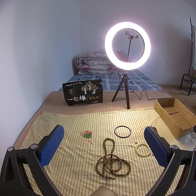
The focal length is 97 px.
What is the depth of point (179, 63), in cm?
155.8
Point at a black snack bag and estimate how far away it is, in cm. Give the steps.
Location: (83, 92)
Edge pixels: (63, 94), (102, 90)
Size in the image = sqrt((102 - 63)^2 + (94 - 90)^2) = 39 px
Physical size: about 23.4 cm
Distance = focal length * physical size / size in the image = 97 * 23.4 / 39 = 58.2 cm
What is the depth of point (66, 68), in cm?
98.5
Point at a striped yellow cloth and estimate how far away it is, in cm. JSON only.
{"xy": [74, 157], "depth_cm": 27.8}
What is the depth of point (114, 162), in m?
0.26
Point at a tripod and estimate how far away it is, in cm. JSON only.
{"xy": [126, 90], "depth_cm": 52.8}
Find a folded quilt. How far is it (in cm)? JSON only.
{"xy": [93, 63], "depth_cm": 120.4}
